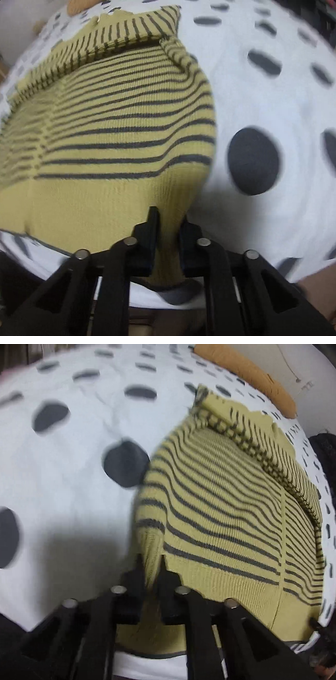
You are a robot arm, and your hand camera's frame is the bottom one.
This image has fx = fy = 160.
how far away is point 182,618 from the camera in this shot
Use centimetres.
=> 6.2 centimeters
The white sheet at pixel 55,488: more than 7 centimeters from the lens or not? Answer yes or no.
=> yes
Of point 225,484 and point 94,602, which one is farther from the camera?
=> point 225,484
